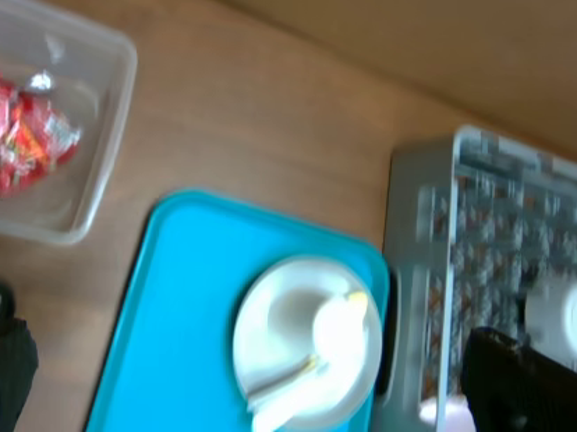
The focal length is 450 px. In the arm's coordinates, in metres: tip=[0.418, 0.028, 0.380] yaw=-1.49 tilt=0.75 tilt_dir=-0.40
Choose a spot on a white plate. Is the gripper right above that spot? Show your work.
White plate: at (308, 279)
Going straight down, the gripper lands at: (90, 285)
Gap right in the image ≈ 0.235 m
Gap up in the image ≈ 0.007 m
Image right, in the arm's axes = (cos(yaw), sin(yaw)) = (cos(-1.49), sin(-1.49)) = (0.081, -0.997)
Image up, in the arm's axes = (-sin(yaw), cos(yaw)) = (0.997, 0.081)
Move = gap right × image right + gap up × image up = 0.235 × (0.081, -0.997) + 0.007 × (0.997, 0.081) = (0.026, -0.234) m
New position = tip + move = (0.418, 0.028) + (0.026, -0.234) = (0.444, -0.206) m
Length of the move = √(0.026² + (-0.234)²) = 0.235 m
Lined up (within 0.02 m)? 0.235 ≥ 0.02, so no
